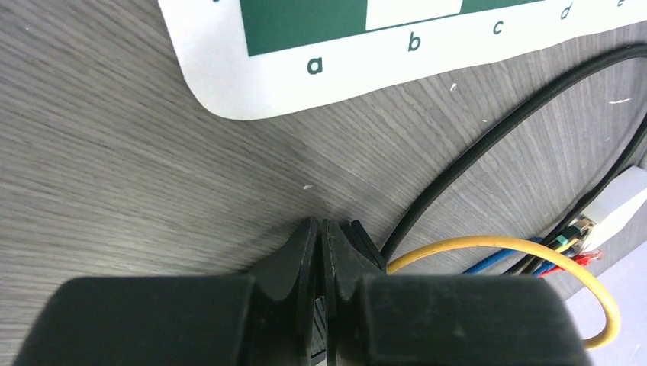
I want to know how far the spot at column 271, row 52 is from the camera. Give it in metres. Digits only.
0.09
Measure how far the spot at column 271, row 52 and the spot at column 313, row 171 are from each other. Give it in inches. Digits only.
2
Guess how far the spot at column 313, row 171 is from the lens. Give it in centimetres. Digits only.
13
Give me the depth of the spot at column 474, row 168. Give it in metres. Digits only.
0.18
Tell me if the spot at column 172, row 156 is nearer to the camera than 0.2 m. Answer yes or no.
yes
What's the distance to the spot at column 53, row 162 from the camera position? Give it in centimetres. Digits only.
9
